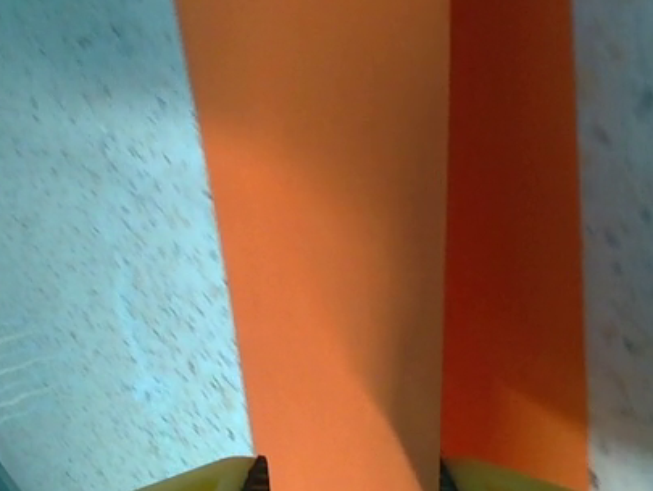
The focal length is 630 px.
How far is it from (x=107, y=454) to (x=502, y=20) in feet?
0.905

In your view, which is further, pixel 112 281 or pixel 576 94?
pixel 112 281

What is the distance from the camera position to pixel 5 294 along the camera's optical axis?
0.374 meters

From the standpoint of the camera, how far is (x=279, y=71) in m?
0.134

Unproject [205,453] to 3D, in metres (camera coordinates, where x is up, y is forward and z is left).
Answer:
(-0.070, 0.211, 0.041)

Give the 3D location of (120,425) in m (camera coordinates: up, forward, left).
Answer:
(-0.078, 0.273, 0.089)

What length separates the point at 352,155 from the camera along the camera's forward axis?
124 millimetres

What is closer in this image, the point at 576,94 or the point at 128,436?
the point at 576,94

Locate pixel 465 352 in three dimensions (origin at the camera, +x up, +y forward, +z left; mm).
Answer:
(-19, 113, -25)

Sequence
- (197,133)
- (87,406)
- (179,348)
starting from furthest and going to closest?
(87,406) > (179,348) > (197,133)

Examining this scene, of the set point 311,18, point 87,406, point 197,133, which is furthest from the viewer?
point 87,406

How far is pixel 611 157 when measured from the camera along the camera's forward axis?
85 mm

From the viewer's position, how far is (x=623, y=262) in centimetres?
8.7

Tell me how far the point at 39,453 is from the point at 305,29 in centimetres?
38.7

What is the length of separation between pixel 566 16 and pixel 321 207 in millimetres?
64

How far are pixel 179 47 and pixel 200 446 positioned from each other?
0.129m

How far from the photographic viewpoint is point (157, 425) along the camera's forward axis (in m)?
0.239

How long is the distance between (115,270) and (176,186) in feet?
0.220

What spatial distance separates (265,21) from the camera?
13.4 centimetres

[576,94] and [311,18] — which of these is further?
[311,18]

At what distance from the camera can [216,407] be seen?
0.196 metres

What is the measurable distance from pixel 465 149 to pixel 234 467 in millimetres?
60

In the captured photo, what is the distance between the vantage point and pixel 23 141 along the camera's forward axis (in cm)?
27.7
